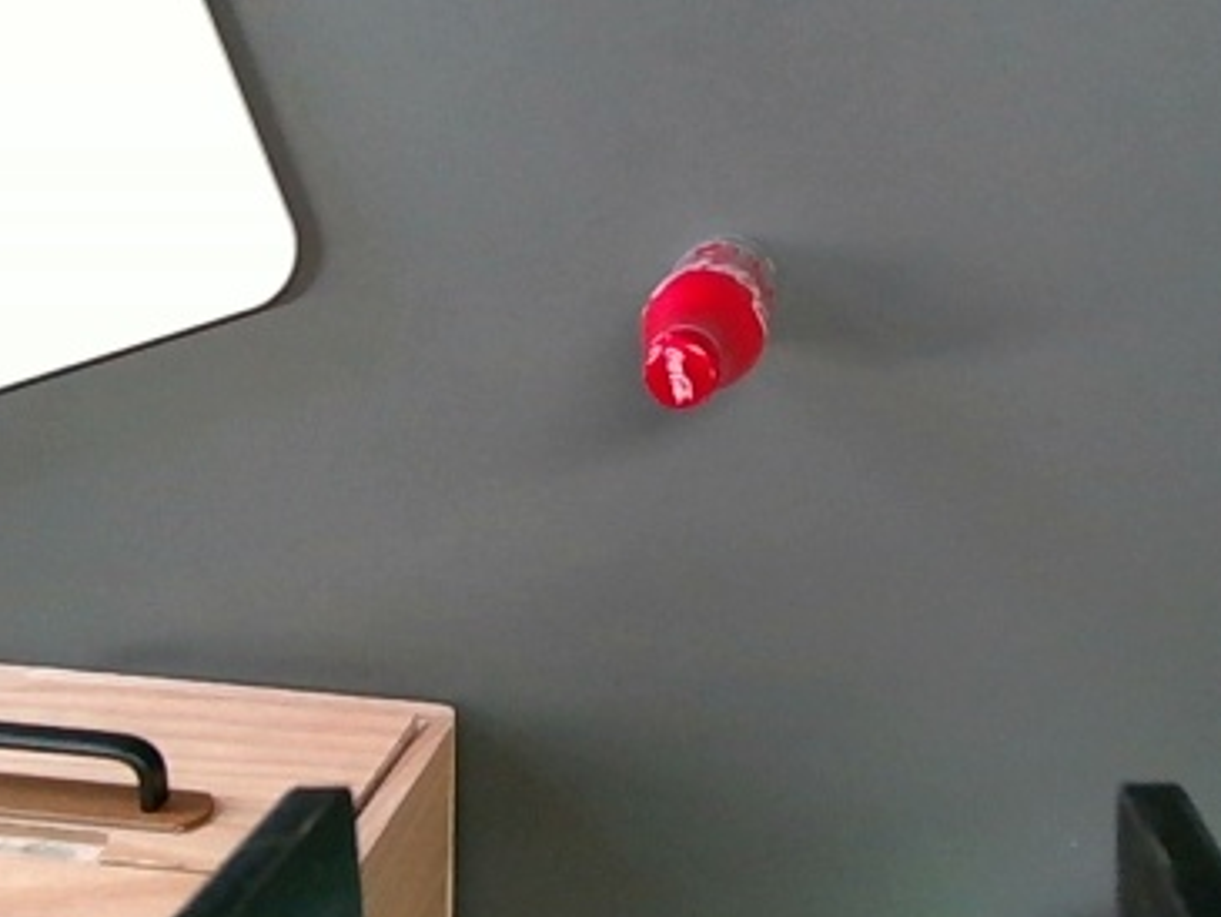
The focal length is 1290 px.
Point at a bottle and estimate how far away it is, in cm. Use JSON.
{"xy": [704, 316], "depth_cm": 50.9}
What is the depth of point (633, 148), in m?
0.626
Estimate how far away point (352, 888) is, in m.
0.140
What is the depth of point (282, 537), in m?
0.672
